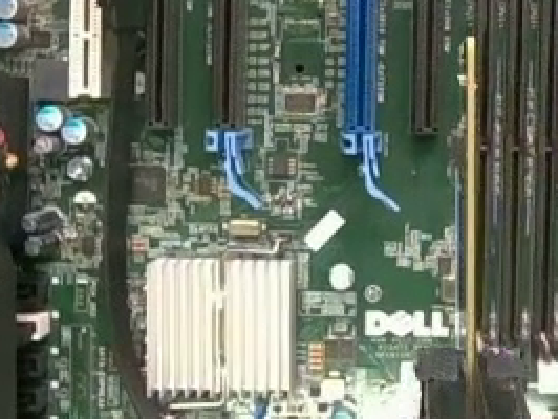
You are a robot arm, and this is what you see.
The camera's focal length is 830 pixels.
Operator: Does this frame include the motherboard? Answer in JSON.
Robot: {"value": true}
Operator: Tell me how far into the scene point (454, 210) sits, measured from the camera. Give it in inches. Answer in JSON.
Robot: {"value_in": 10.2}
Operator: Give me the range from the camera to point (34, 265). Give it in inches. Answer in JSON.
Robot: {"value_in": 11.0}
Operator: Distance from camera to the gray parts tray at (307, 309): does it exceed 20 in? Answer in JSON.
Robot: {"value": null}
